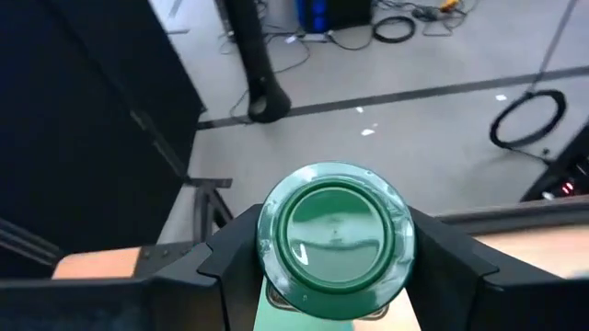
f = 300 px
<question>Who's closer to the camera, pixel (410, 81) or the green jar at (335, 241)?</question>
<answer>The green jar at (335, 241)</answer>
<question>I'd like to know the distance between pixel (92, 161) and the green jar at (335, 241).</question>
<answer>About 109.3 cm</answer>
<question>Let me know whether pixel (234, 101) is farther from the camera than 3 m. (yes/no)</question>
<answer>No</answer>
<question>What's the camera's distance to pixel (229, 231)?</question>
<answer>About 8.0 cm</answer>
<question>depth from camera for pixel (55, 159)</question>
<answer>About 82.8 cm</answer>
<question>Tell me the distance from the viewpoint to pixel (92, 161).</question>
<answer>About 94.5 cm</answer>
